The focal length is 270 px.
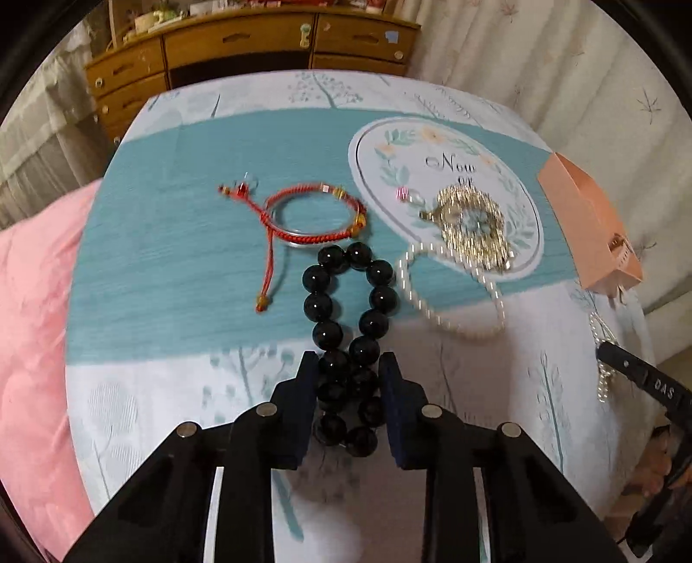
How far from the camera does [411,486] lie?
106 mm

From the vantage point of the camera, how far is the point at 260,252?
0.146 m

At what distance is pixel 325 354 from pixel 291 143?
171 mm

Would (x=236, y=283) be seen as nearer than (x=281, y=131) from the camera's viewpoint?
Yes

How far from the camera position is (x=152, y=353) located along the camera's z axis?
112 millimetres

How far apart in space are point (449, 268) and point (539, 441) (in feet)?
0.453

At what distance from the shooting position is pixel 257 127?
19.7cm

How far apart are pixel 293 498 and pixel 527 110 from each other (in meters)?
0.718

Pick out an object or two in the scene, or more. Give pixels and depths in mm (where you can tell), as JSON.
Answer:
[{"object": "red cord bracelet", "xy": [312, 216]}, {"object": "pink quilt", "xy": [30, 325]}, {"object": "wooden drawer cabinet", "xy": [242, 47]}, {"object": "gold brooch", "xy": [474, 225], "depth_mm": 177}, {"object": "small pearl bracelet", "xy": [449, 294]}, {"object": "black bead bracelet", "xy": [350, 299]}]

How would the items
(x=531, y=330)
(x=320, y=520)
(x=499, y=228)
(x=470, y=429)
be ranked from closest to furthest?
(x=470, y=429)
(x=320, y=520)
(x=531, y=330)
(x=499, y=228)

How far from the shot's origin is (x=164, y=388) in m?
0.107

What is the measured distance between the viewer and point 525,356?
146 millimetres

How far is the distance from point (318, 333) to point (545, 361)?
0.527ft

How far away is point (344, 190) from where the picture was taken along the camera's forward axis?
0.555 ft

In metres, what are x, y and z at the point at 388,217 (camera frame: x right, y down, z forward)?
(0.029, -0.051, 0.172)

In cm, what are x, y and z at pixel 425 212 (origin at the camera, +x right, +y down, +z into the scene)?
(5.8, -5.8, 17.8)

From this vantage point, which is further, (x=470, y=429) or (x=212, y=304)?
(x=212, y=304)

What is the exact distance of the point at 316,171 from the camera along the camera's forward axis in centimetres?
18.0
